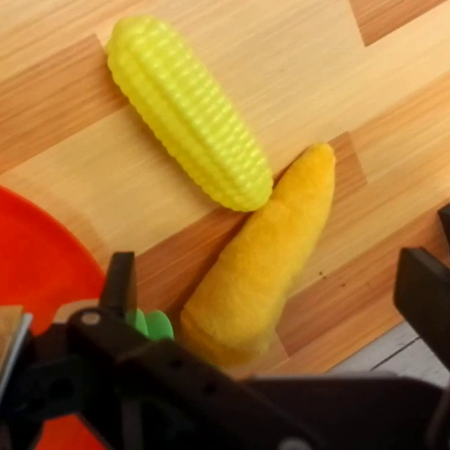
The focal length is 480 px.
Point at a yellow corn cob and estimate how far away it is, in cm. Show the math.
Pixel: (170, 87)
Opposite edges: (119, 21), (260, 206)
Size in pixels = sqrt((260 - 119)**2 + (206 - 21)**2) = 233 px
Real size ~ 9.0 cm
Depth = focal length * real size / size in pixels = 480 * 9.0 / 233 = 18.5 cm
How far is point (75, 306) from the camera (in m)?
0.126
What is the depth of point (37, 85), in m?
0.193
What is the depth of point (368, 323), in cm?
24.8
